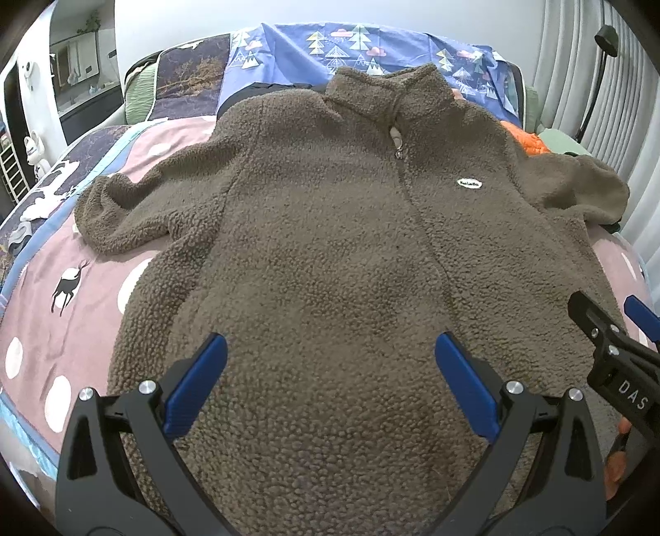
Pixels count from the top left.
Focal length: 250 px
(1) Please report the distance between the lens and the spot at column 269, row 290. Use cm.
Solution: 19.1
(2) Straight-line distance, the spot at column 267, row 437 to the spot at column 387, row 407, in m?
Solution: 0.063
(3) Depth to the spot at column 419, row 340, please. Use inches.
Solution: 6.2
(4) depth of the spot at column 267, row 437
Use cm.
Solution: 9.7
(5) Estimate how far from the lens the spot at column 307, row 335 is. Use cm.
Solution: 15.8
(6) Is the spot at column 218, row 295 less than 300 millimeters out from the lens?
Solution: Yes.
